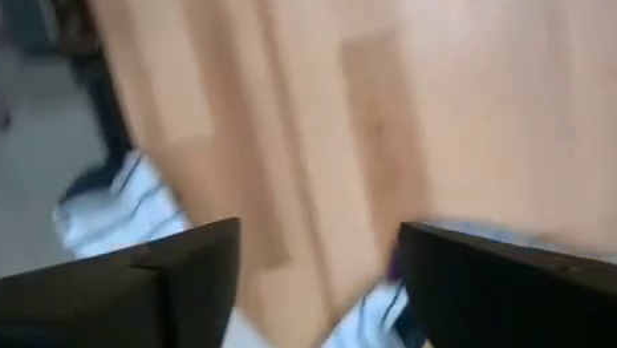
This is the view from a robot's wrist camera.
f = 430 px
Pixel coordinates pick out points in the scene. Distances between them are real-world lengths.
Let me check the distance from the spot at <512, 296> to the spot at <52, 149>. 118.1cm
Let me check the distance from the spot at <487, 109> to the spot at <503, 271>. 22.3cm
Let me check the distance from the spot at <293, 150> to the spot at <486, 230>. 13.9cm
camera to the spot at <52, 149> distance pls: 103.4cm
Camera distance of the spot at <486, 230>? 29.5cm
